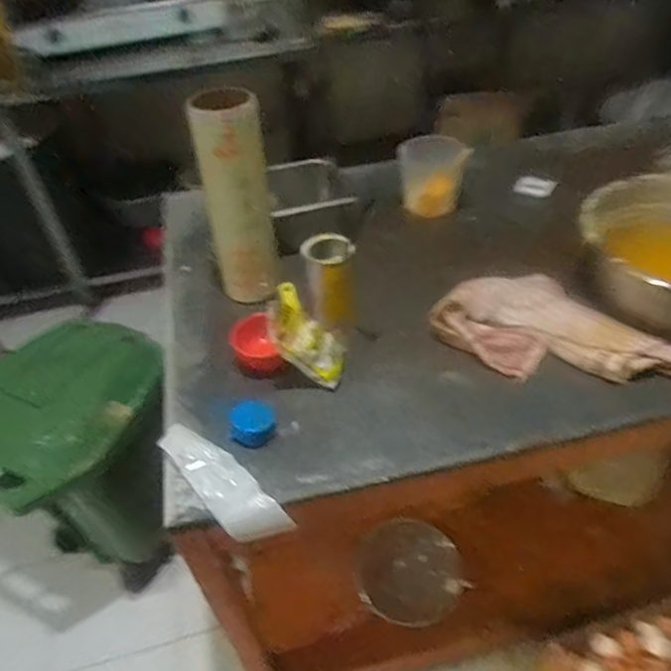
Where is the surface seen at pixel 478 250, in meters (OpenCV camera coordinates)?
(0.311, -0.184, 1.229)

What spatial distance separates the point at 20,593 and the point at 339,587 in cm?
90.6

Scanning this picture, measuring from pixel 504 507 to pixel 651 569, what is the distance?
0.564m

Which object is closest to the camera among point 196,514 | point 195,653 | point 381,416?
point 196,514

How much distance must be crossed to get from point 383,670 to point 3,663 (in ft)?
2.975

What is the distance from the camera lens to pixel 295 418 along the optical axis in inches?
29.90

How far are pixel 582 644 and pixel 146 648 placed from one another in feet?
3.340

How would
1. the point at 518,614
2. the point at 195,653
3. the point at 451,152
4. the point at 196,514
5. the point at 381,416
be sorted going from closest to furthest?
the point at 196,514
the point at 381,416
the point at 451,152
the point at 518,614
the point at 195,653

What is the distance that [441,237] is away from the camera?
46.68 inches

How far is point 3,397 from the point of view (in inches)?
43.51

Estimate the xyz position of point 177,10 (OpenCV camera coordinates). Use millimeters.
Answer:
(-588, -1207, 2103)

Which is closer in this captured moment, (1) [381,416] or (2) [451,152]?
(1) [381,416]

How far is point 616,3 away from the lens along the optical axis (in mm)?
2219

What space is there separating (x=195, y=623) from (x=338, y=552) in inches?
17.48

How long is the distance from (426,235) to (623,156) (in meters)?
0.448

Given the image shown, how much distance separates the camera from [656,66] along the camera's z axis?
2.367m

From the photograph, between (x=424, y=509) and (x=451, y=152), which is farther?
(x=424, y=509)

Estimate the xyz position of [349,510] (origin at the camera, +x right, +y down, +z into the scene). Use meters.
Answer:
(0.033, 0.396, 1.282)

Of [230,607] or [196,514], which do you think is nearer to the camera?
[196,514]

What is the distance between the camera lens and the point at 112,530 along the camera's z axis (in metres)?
1.583

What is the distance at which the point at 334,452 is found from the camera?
0.710 meters

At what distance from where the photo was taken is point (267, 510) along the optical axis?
0.673 m

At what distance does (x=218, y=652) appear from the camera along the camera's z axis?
4.664 feet
